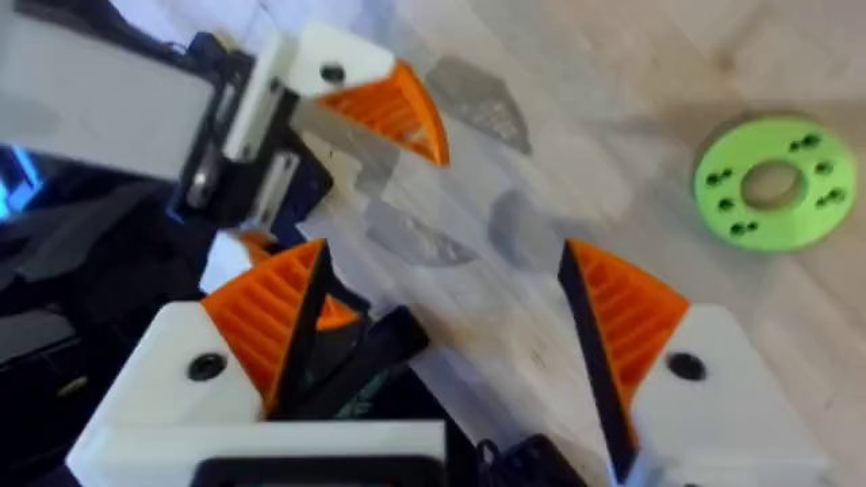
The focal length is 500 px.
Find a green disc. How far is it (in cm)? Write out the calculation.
Pixel: (774, 140)
Opposite edges: (775, 117), (775, 250)
Apparent size = 250 − 117 = 133 px
True size ≈ 8.7 cm
Distance from the camera = focal length × true size / apparent size = 500 × 8.7 / 133 = 32.7 cm
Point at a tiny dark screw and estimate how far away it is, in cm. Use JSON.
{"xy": [206, 367], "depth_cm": 11.8}
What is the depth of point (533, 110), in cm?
38.8
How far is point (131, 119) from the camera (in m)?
0.238
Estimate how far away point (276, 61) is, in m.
0.247
